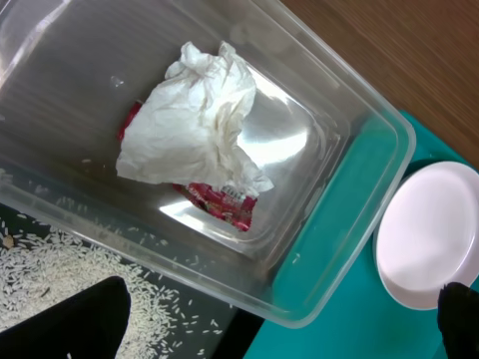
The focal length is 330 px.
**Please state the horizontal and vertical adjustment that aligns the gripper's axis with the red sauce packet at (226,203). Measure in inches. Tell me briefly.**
Move the gripper 2.0 inches left and 2.6 inches down.

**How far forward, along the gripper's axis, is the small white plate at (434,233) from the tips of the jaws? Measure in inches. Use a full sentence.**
Ignoring sideways offset, the small white plate at (434,233) is ahead of the fingertips along the gripper's pointing direction by 10.7 inches.

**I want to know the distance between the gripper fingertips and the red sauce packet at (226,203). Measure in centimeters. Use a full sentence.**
The distance separating the red sauce packet at (226,203) from the fingertips is 18.7 centimeters.

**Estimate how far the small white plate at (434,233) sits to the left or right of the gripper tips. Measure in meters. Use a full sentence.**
Lining my fingers up with the small white plate at (434,233) takes a sideways move of 0.190 meters right.

